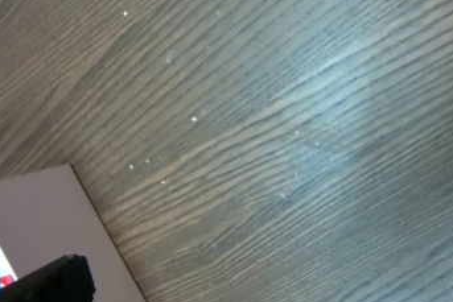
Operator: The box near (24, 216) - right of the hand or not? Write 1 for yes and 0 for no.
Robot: 0
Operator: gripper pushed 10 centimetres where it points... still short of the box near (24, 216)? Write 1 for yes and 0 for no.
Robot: 1
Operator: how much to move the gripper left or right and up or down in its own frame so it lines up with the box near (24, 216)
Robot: left 20.3 centimetres, then down 12.7 centimetres
